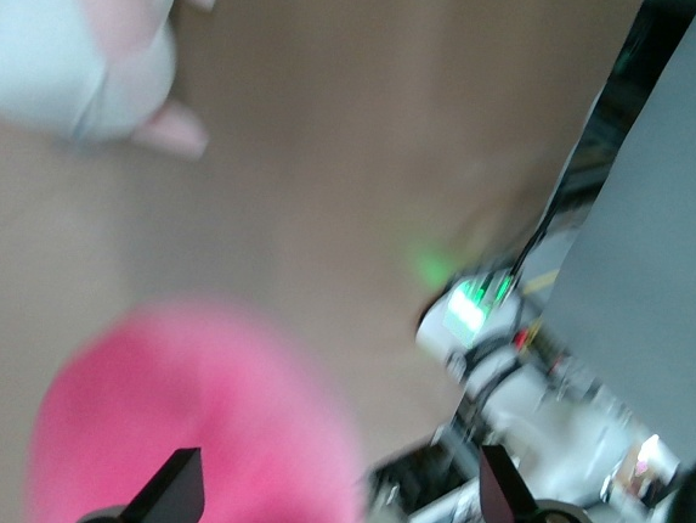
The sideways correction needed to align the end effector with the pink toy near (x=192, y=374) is 88 mm left.
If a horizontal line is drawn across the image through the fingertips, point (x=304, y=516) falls below it.
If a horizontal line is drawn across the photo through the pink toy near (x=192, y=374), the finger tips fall below it.
